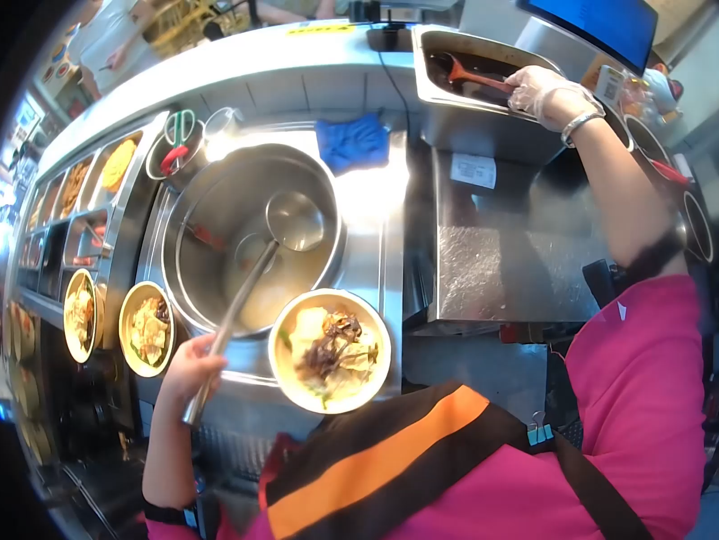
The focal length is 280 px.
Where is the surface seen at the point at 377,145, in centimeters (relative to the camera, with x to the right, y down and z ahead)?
(3.2, -27.8, 57.2)

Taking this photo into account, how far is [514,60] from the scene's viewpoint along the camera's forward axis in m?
0.383

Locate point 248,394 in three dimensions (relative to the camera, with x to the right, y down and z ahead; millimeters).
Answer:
(-535, 556, 1111)

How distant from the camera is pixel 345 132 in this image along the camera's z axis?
1.888 feet

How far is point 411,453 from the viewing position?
195 millimetres

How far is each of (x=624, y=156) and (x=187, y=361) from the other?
21.10 inches

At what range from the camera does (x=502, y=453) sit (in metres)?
0.174

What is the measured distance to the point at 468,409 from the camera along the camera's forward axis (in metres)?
0.232

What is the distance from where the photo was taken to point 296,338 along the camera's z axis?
420 mm

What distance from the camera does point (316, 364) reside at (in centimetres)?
39.1

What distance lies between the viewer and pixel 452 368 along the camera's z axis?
1.112m

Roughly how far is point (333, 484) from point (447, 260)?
32.7 cm

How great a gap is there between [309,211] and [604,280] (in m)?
0.636

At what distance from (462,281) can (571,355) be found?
0.191 m

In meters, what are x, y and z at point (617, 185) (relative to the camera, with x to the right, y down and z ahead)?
(0.242, -0.088, 0.167)

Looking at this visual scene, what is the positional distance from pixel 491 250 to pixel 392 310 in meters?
0.197

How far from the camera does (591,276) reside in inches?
8.02
